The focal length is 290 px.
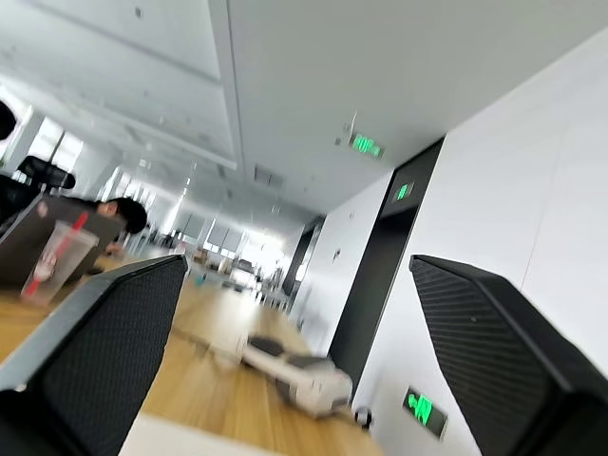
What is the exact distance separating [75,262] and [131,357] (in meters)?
0.74

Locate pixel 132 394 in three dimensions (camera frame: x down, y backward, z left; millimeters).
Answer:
(37, -72, 42)

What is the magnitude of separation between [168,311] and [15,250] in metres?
0.74

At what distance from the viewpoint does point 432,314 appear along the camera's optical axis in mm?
86

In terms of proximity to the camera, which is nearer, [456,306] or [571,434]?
[571,434]

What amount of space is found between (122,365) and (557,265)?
4.769ft

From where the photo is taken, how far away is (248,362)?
725 mm

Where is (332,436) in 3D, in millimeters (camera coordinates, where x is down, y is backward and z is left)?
(359, -546, -59)

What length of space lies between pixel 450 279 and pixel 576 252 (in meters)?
1.37

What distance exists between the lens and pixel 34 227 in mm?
594

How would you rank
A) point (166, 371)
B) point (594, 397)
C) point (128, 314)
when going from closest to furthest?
point (594, 397) → point (128, 314) → point (166, 371)

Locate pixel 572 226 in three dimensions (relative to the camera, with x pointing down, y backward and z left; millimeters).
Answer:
(-77, -1103, -1041)

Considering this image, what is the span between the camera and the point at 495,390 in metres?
0.06

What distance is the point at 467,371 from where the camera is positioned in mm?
71

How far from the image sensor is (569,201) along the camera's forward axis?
45.58 inches

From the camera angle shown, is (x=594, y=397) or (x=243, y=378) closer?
(x=594, y=397)

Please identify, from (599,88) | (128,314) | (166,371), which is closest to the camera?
(128,314)

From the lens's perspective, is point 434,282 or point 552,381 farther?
point 434,282

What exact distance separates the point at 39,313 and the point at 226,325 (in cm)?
55.8

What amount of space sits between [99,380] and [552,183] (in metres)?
1.70

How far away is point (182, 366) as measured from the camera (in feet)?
1.96

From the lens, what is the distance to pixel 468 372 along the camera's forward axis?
0.230 feet

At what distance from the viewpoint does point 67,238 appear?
628mm
